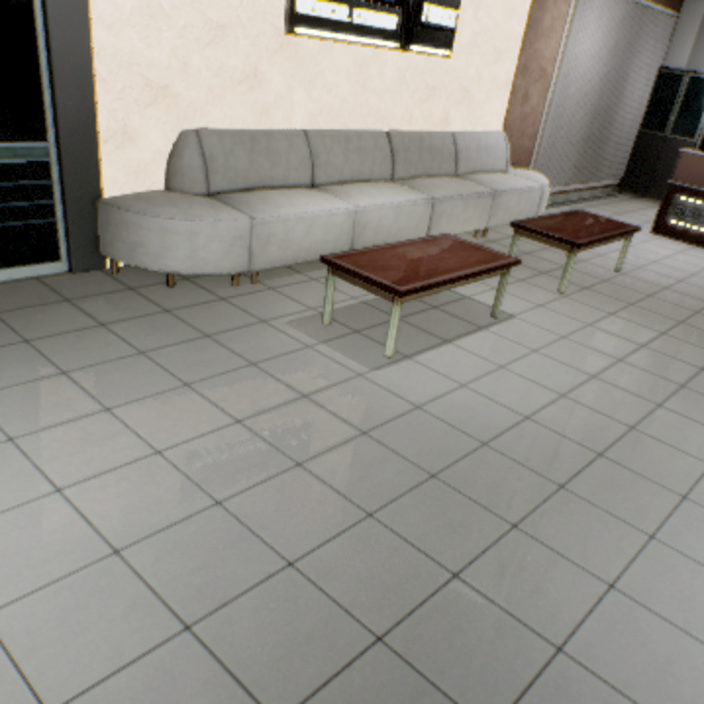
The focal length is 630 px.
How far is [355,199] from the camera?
241 inches

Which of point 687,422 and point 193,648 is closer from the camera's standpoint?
point 193,648

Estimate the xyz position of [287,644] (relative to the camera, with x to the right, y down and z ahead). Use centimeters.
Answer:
(-23, 107, 221)

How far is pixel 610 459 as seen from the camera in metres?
3.62

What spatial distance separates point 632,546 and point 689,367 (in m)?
2.63

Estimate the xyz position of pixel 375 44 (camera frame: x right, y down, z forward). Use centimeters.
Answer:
(24, -304, 653)

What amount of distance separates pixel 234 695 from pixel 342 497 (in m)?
1.14

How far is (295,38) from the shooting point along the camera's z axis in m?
5.88

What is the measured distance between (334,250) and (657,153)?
8.66m

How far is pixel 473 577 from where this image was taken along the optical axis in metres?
2.63

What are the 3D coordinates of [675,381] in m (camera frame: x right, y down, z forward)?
(2.49, 0.24, 4.76)

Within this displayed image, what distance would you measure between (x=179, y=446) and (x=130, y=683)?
54.0 inches

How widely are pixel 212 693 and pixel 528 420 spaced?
8.46ft

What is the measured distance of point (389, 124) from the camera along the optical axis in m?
7.20

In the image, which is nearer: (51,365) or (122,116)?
(51,365)

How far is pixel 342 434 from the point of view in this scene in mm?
3516

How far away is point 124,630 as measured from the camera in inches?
86.2

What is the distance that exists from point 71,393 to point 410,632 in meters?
2.33

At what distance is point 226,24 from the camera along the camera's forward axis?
535 cm

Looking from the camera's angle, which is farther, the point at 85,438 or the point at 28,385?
the point at 28,385

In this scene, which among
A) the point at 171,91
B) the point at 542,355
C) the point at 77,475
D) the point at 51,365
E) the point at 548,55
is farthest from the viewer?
the point at 548,55

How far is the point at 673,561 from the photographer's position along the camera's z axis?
287cm

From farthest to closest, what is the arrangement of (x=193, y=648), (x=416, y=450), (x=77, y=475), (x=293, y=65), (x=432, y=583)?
1. (x=293, y=65)
2. (x=416, y=450)
3. (x=77, y=475)
4. (x=432, y=583)
5. (x=193, y=648)
